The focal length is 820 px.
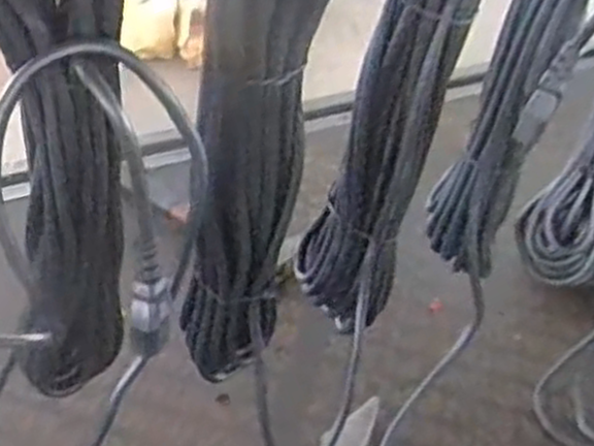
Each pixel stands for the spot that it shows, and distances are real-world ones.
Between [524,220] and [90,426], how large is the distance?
0.495 meters

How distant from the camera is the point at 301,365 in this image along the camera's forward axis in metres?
0.978

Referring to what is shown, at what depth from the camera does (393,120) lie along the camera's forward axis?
19.69 inches

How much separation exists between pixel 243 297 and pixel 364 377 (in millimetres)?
472

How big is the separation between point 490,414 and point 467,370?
0.054 meters

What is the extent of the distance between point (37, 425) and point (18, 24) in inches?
24.83

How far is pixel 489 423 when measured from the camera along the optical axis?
94.1cm

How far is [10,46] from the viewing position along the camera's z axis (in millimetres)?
362

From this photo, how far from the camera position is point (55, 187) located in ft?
1.367

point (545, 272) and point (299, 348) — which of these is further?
point (299, 348)

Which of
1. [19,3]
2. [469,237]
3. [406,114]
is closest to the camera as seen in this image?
[19,3]

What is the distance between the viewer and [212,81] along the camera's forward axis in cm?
41.0

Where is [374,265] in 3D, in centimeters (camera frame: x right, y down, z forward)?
(5.1, 2.8, 56.2)

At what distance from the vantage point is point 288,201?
485 mm

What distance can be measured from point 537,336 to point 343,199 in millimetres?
623

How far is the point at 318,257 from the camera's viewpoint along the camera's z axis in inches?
23.30

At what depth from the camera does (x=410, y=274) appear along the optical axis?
3.534ft

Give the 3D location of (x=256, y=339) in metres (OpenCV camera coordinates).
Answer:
(-0.028, 0.077, 0.549)

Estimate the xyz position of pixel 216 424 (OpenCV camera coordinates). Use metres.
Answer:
(-0.089, 0.218, 0.894)

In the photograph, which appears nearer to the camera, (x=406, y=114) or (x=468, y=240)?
(x=406, y=114)

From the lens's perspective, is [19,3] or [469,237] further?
[469,237]

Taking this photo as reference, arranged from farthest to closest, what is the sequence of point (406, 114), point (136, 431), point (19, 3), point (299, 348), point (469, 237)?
point (299, 348) → point (136, 431) → point (469, 237) → point (406, 114) → point (19, 3)
